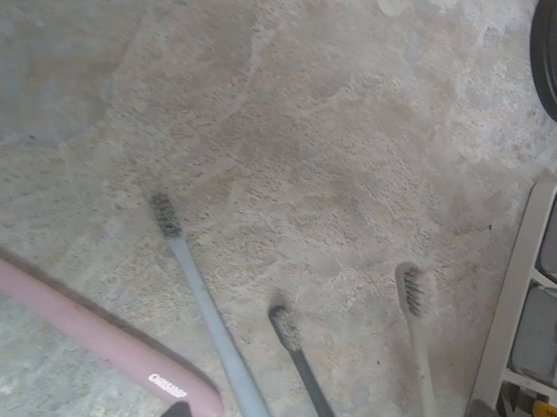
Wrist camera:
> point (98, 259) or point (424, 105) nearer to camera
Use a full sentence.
Of point (98, 259) and point (424, 105), the lower depth value goes to point (98, 259).
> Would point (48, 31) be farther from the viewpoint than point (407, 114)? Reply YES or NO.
NO
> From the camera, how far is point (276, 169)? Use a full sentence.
The z-distance from the camera to point (276, 169) is 180 mm.
